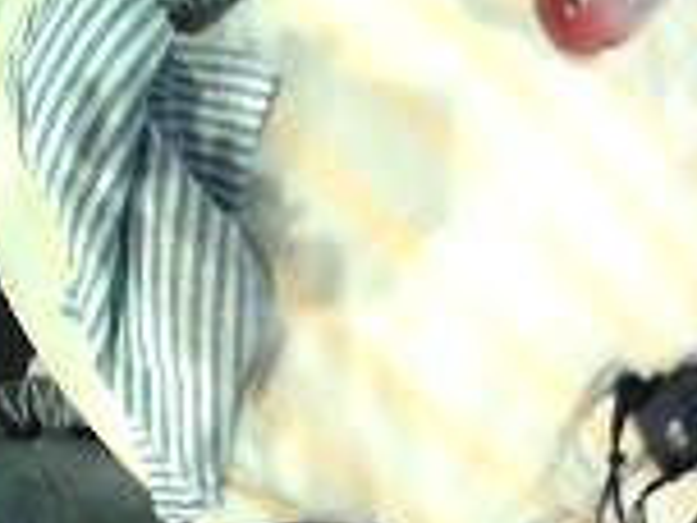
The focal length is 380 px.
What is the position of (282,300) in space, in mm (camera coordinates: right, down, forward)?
(-43, 25, 239)

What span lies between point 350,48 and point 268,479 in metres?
0.310

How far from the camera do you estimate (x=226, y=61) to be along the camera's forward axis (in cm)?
22.4

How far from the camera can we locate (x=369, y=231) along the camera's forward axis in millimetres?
230

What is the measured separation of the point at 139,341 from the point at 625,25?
0.344 m

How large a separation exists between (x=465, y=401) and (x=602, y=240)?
14.1cm

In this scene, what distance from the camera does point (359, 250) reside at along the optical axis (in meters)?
0.231

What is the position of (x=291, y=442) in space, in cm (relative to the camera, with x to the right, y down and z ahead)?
(-4.4, 12.6, 24.5)

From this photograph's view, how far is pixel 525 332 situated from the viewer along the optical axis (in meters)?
0.220

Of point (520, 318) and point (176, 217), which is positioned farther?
point (520, 318)

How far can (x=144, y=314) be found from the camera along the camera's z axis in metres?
0.184

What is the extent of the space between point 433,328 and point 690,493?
13.29 inches

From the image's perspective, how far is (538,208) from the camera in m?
0.214

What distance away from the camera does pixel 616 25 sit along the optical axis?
158 millimetres

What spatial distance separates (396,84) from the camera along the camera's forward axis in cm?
22.3

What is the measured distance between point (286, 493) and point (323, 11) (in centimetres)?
34.9

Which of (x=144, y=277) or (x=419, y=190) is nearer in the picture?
(x=144, y=277)

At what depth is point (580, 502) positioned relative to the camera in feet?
0.735

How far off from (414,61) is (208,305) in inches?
7.63

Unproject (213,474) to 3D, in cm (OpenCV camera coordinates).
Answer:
(-10.1, 15.2, 23.4)
